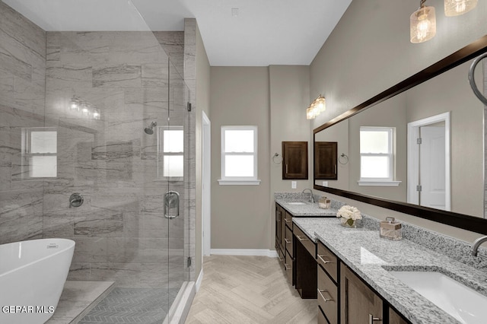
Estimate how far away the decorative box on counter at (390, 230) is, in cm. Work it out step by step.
Endpoints: (390, 216), (390, 240)
Real span ≈ 15.6 cm
Span in pixels = 240 - 216 = 24 px
Focal length ≈ 250 px
Depth = focal length × real span / span in pixels = 250 × 15.6 / 24 = 162.5 cm
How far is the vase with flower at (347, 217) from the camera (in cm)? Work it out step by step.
Endpoints: (336, 216), (362, 216)
Real span ≈ 21.7 cm
Span in pixels = 362 - 336 = 26 px
Depth = focal length × real span / span in pixels = 250 × 21.7 / 26 = 208.7 cm
